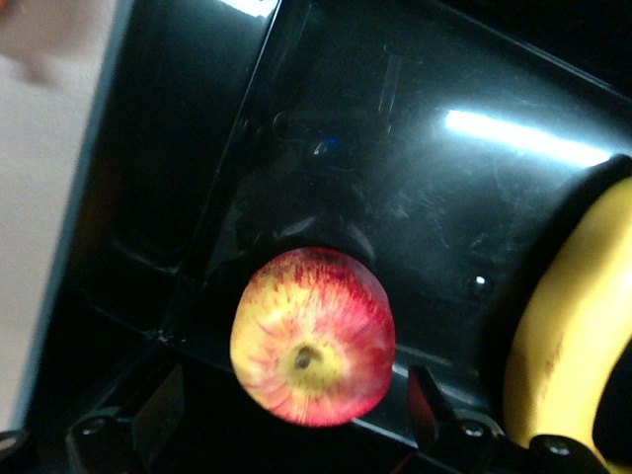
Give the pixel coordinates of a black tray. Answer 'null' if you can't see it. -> 513,132
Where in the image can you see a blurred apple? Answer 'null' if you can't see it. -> 312,336
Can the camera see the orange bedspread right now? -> No.
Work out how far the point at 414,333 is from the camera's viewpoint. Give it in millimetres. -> Looking through the camera, the point at 414,333 is about 215 millimeters away.
